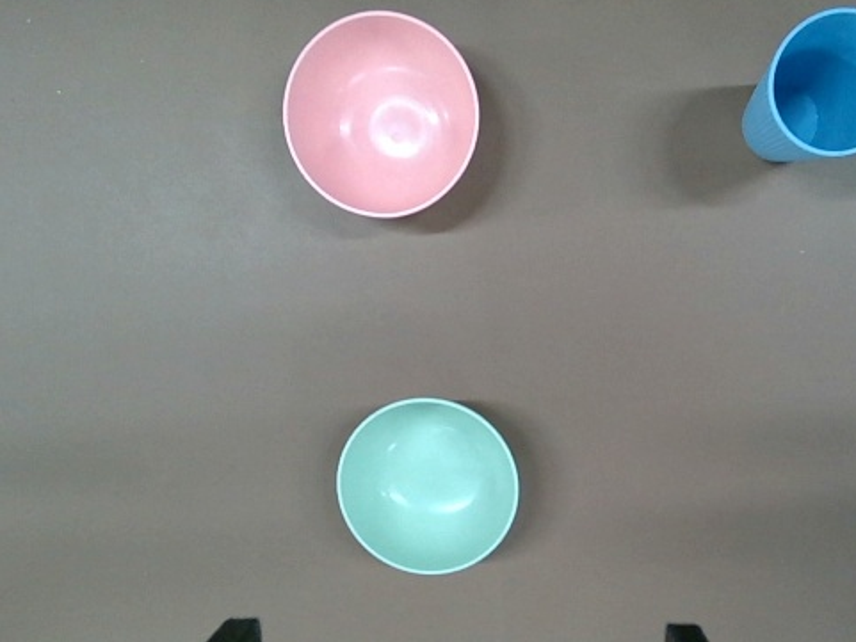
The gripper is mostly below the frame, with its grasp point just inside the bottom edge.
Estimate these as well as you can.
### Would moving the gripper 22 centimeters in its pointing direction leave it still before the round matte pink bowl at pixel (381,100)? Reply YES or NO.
YES

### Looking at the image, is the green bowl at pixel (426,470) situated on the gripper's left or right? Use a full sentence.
From the hand's current position, the green bowl at pixel (426,470) is to the left.

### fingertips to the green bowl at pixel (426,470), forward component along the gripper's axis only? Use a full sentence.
The forward offset of the green bowl at pixel (426,470) from the gripper's fingertips along the tool axis is 38.5 centimeters.

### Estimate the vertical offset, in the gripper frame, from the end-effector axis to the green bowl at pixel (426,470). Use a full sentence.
The TCP, moving up or down in the gripper's frame to center on the green bowl at pixel (426,470), needs to go 5.0 centimeters down.

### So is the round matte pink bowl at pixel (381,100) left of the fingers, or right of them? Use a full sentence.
Relative to the gripper, the round matte pink bowl at pixel (381,100) is on the left.

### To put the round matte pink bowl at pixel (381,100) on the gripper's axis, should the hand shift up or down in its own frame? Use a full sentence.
To aim directly at the round matte pink bowl at pixel (381,100), the end effector must shift, in its own frame, up.

